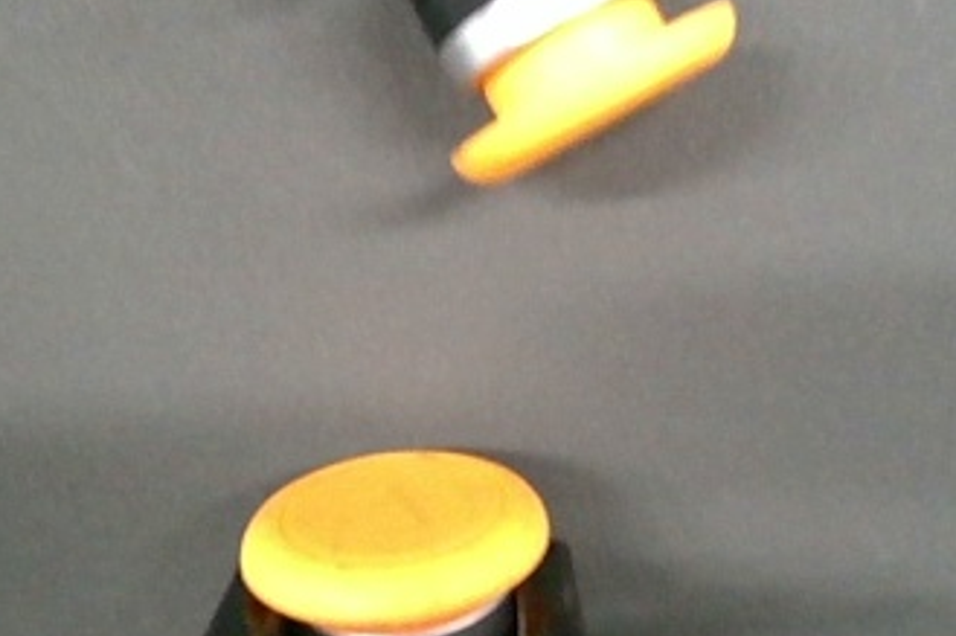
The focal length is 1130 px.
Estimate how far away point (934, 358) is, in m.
0.16
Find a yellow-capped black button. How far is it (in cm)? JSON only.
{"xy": [393, 544], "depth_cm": 14.2}
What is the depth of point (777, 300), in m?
0.16
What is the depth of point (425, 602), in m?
0.13
